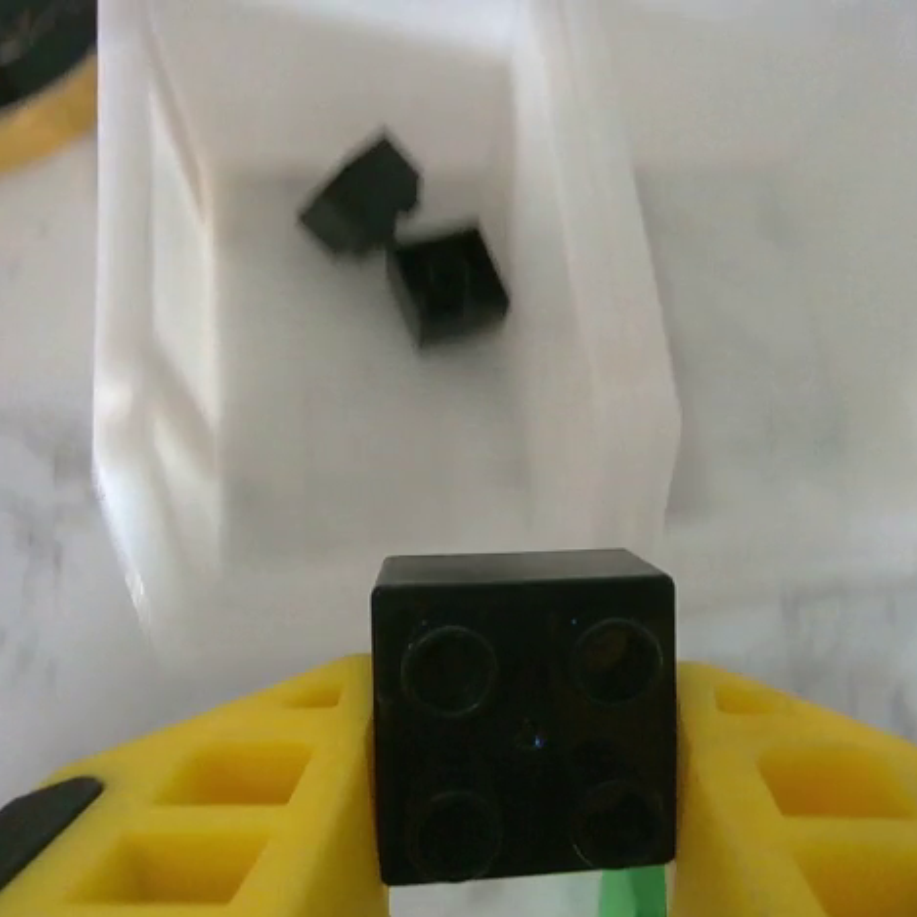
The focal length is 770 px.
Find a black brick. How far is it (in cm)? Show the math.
Pixel: (524, 714)
Edges: (519, 553), (531, 875)
Size in the image = √((531 - 519)² + (875 - 553)²) = 322 px
Real size ≈ 3.5 cm
Distance = focal length · real size / size in the image = 770 · 3.5 / 322 = 8.4 cm
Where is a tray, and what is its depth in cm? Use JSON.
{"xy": [603, 411], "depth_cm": 18.4}
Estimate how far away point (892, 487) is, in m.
0.262
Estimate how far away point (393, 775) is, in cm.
7.9
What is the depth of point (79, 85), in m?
0.248
